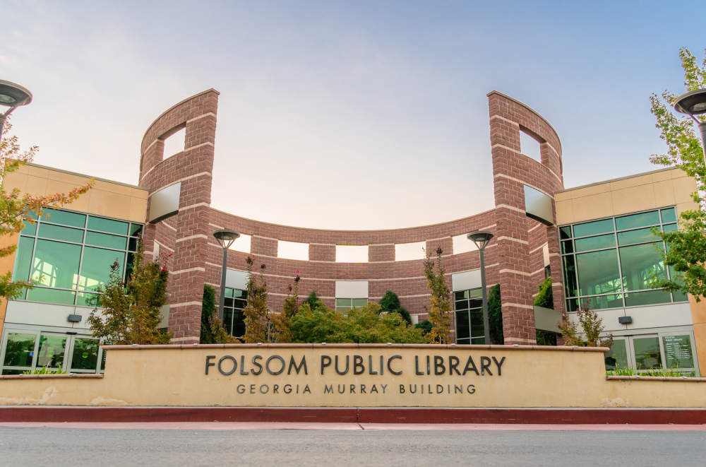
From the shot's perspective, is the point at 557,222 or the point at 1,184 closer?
the point at 1,184

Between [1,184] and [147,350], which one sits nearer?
[147,350]

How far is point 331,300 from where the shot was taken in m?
32.8

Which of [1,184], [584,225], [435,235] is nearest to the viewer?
[1,184]

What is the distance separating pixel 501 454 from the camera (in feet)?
18.3

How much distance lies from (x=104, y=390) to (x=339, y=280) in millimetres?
22354

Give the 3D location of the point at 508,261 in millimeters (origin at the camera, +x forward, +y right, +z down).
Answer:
(19547, 5676, 1030)

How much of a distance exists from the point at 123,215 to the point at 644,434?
65.4 feet

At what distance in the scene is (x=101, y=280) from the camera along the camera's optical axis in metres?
21.4

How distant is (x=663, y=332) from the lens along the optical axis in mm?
20078

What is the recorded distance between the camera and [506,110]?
21016 millimetres

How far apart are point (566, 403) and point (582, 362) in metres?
0.96

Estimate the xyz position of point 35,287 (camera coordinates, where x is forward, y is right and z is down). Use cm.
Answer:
(1988, -1177, 199)

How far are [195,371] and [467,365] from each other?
5.77m

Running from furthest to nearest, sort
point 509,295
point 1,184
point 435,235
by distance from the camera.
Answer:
point 435,235 > point 509,295 > point 1,184

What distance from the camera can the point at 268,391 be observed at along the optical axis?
11.1 m

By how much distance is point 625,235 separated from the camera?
853 inches

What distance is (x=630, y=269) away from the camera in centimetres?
2133

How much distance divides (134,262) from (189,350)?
9071 mm

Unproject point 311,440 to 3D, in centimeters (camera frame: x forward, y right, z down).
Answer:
(668, -51, 258)

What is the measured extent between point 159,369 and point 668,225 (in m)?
19.0

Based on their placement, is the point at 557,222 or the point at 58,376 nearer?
the point at 58,376

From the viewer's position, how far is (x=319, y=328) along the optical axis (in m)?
22.4
